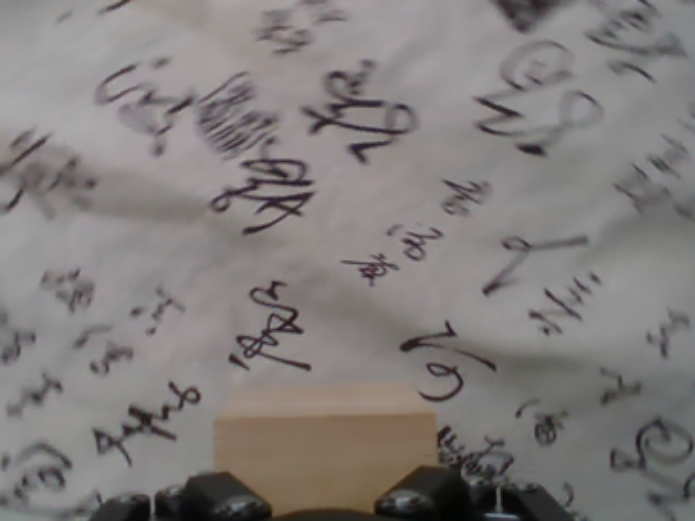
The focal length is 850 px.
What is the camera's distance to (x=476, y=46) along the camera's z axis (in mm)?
358

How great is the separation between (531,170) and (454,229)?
0.041 meters

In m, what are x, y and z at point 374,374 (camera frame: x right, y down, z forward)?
(0.011, 0.047, 0.349)

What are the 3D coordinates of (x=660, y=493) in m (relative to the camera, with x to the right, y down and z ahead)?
(0.130, 0.097, 0.361)

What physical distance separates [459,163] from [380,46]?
59mm

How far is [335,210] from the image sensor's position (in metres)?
0.348

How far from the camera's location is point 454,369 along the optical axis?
1.155 feet

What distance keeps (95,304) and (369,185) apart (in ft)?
0.393

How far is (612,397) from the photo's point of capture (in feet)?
1.175

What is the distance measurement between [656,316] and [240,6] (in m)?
0.215

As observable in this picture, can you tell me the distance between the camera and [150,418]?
33.9 centimetres

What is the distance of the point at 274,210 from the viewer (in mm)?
345

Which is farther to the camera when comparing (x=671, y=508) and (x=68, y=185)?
(x=671, y=508)

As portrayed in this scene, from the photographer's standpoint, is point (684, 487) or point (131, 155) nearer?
point (131, 155)

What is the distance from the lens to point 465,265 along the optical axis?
0.354 metres

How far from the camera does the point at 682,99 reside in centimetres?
36.7

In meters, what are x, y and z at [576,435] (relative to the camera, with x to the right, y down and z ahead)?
(0.095, 0.072, 0.357)

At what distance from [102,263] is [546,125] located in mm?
191

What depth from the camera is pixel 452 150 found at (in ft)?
1.165

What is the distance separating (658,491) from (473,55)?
198 millimetres
